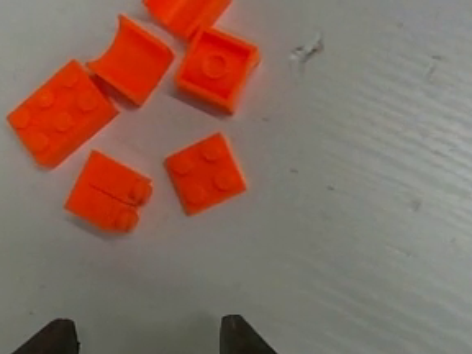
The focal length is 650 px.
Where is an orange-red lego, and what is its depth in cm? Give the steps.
Location: (66, 110)
Opposite edges: (26, 145), (96, 85)
Size in the image = √((96 − 26)² + (145 − 85)²) = 92 px
Physical size ≈ 2.3 cm
Distance = focal length × physical size / size in the image = 650 × 2.3 / 92 = 16.2 cm
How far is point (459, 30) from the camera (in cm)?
15.2
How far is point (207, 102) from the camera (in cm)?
16.5
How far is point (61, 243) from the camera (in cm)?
17.2
